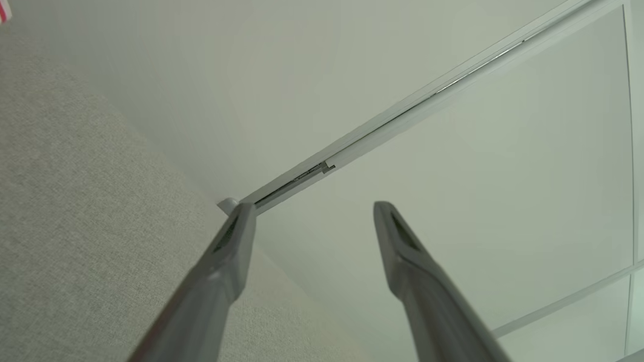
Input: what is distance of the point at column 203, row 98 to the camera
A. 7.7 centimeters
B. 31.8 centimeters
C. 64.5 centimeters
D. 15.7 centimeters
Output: C. 64.5 centimeters
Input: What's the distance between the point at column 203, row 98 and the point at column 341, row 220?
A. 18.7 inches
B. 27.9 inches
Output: A. 18.7 inches
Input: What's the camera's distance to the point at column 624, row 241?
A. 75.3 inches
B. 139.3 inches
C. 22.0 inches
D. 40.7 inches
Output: D. 40.7 inches
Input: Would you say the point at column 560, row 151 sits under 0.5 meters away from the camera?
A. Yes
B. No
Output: B. No
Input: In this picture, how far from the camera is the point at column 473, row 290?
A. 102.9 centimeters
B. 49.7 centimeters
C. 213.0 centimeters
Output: A. 102.9 centimeters
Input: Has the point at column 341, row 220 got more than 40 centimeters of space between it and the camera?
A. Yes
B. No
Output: A. Yes
